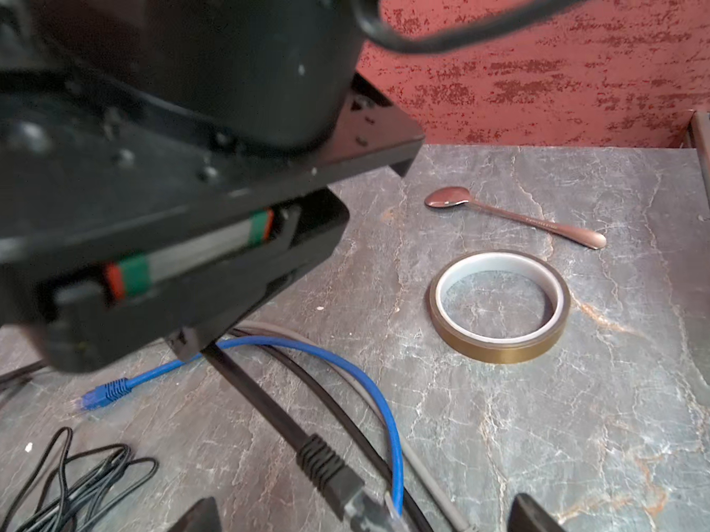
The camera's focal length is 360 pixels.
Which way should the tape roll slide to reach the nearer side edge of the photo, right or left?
Right

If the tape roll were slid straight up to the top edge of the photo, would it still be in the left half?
No

